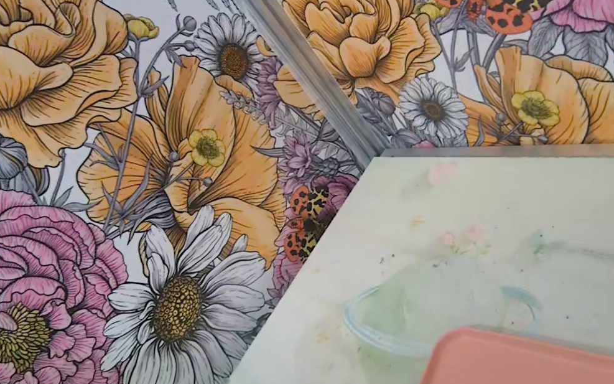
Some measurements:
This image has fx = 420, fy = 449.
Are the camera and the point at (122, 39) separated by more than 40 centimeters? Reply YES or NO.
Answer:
YES
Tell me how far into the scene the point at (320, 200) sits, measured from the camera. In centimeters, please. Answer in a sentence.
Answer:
The point at (320, 200) sits 82.6 centimeters from the camera.
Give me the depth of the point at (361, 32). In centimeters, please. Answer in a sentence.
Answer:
The point at (361, 32) has a depth from the camera of 66.8 centimeters.
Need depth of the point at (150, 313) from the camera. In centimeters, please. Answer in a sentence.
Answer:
Relative to the camera, the point at (150, 313) sits at a depth of 67.0 centimeters.
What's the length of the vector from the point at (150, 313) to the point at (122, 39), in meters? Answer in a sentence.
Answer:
The distance from the point at (150, 313) to the point at (122, 39) is 0.386 meters.
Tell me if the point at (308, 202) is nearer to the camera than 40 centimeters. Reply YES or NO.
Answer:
NO
